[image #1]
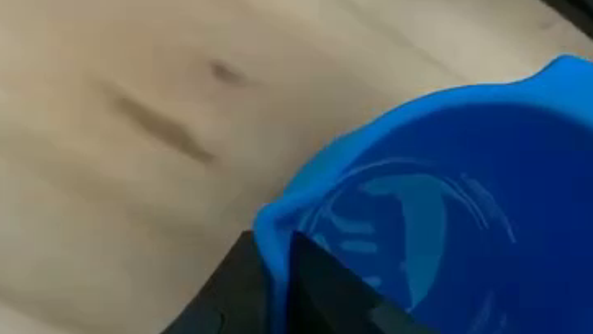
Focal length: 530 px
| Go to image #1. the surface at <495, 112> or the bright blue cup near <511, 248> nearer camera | The surface at <495, 112>. |
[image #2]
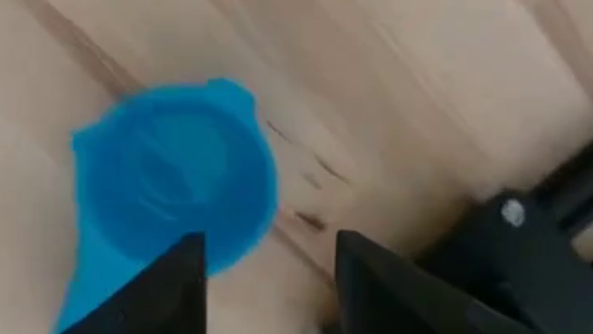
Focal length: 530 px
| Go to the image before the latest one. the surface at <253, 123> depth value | 5.3 inches. |
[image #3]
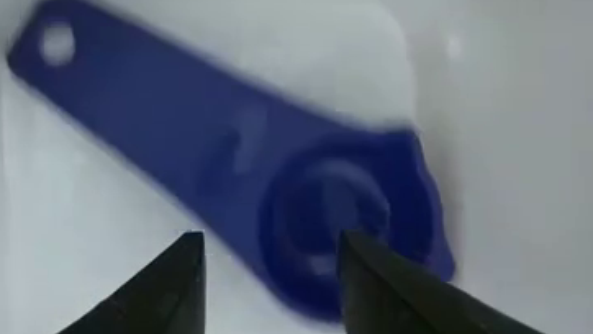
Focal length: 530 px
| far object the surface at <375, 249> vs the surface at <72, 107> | The surface at <72, 107>. |
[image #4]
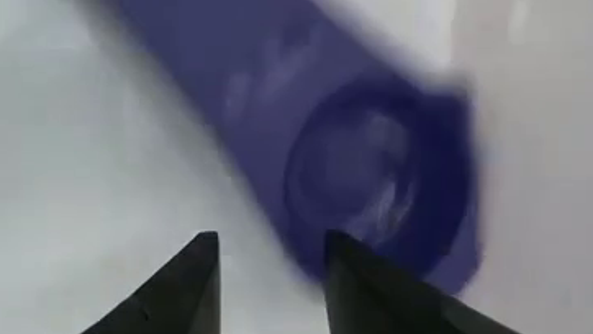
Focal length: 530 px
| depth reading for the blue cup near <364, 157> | 5.9 inches. |
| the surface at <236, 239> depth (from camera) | 5.5 inches. |
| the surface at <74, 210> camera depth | 4.8 inches. |
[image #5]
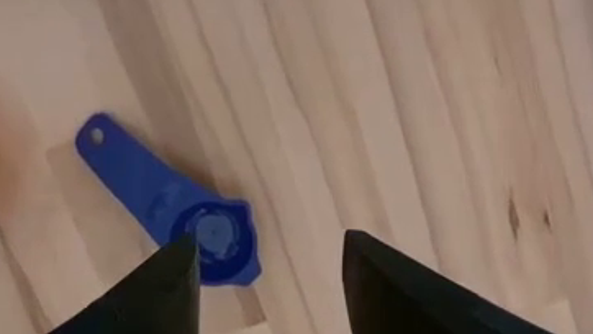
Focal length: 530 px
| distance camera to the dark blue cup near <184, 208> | 11.8 inches. |
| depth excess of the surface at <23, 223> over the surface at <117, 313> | 9.7 inches. |
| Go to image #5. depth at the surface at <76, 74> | 11.7 inches. |
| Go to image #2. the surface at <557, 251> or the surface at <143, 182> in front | The surface at <143, 182>. |
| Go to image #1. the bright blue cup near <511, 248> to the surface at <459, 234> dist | 0.5 inches. |
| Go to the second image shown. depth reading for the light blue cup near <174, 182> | 7.9 inches. |
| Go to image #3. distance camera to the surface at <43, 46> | 5.2 inches. |
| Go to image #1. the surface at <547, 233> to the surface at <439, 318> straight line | 1.3 inches. |
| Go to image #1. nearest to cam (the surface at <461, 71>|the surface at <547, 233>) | The surface at <547, 233>. |
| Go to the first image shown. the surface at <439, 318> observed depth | 5.6 inches. |
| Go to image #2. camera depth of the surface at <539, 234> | 9.0 inches. |
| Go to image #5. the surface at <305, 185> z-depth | 12.8 inches. |
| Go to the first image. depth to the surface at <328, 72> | 5.6 inches. |
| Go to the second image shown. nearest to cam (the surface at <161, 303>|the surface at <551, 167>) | The surface at <161, 303>. |
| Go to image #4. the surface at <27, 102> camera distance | 4.5 inches. |
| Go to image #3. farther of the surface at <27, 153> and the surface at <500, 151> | The surface at <500, 151>. |
